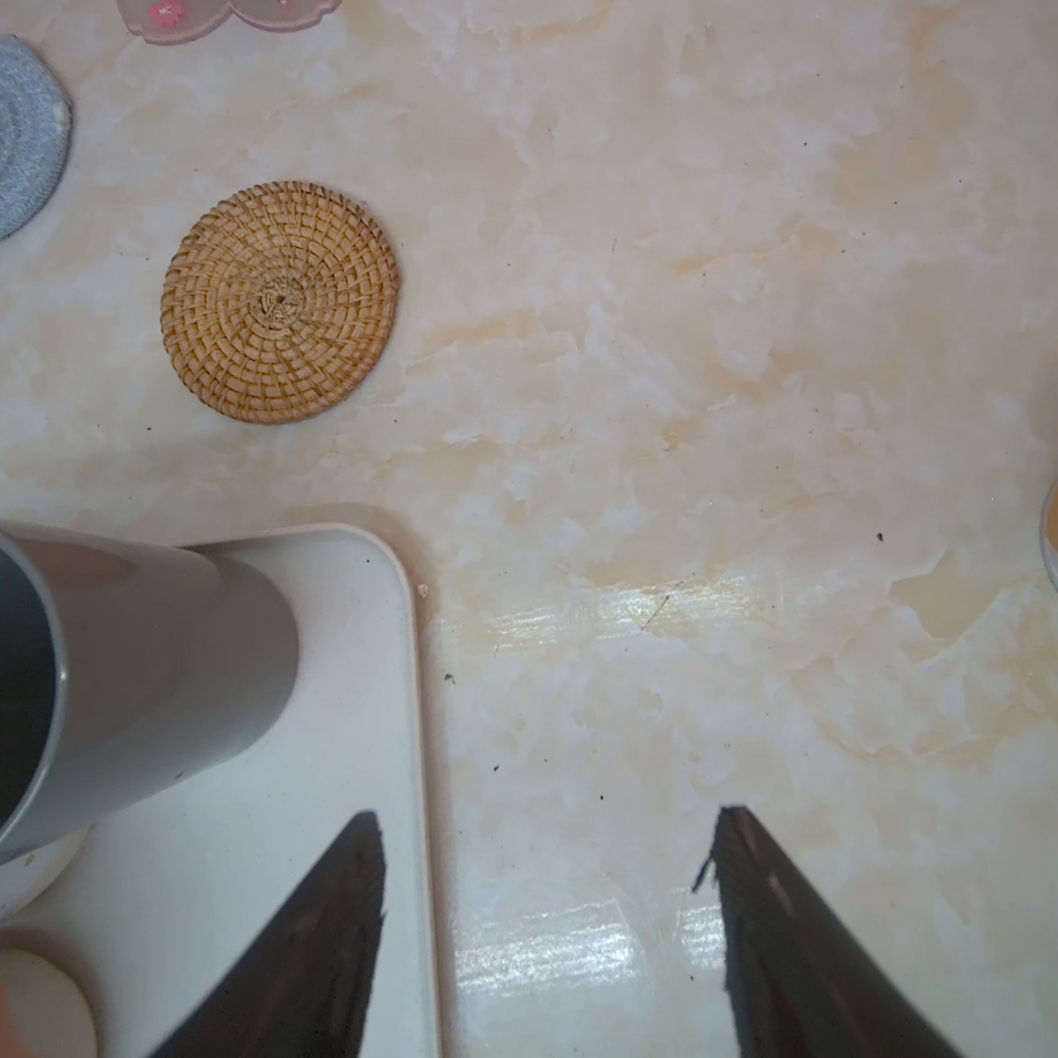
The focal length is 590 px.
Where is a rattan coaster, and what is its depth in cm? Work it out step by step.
Position in the image: (284, 270)
Edge pixels: (259, 422), (298, 183)
Apparent size = sqrt((298 - 259)**2 + (422 - 183)**2) = 242 px
Physical size ~ 10.7 cm
Distance from the camera = focal length * physical size / apparent size = 590 * 10.7 / 242 = 26.1 cm
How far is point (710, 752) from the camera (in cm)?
23.1
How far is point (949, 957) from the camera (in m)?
0.216
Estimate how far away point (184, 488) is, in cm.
25.9
